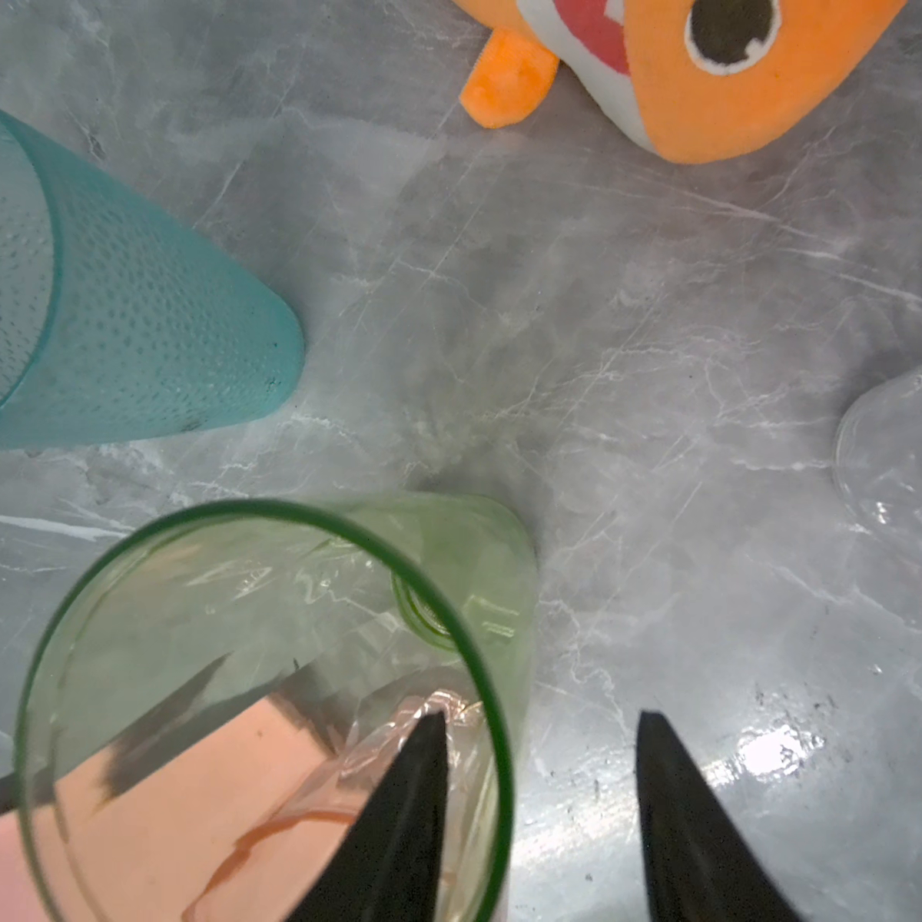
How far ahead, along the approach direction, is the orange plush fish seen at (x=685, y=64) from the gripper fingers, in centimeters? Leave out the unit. 12.0
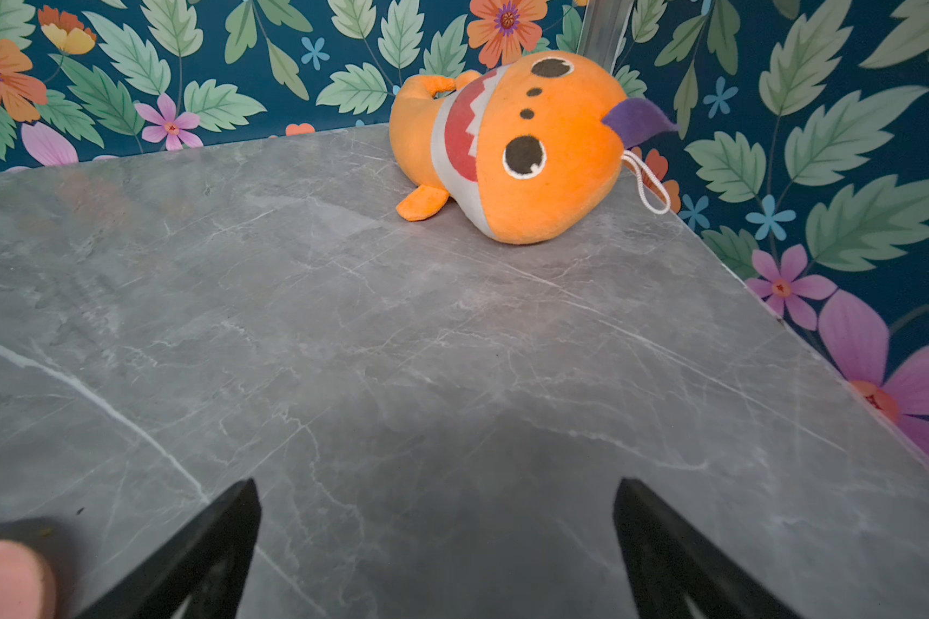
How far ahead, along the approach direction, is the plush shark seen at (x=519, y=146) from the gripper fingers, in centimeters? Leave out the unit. 15.8
